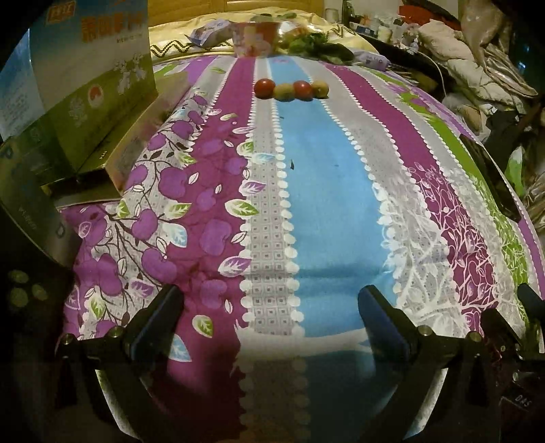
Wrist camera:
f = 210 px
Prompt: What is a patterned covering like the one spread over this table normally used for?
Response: It is used to protect and decorate a table.

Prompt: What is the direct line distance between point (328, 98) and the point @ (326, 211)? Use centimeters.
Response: 20.2 cm

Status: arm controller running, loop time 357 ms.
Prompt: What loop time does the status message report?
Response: The reported loop time is 357 ms.

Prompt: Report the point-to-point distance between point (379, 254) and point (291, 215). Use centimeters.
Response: 5.8 cm

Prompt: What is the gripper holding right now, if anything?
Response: Nothing

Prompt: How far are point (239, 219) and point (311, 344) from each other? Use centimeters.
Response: 7.8 cm

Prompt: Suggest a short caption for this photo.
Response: Gripper over a patterned tablecloth

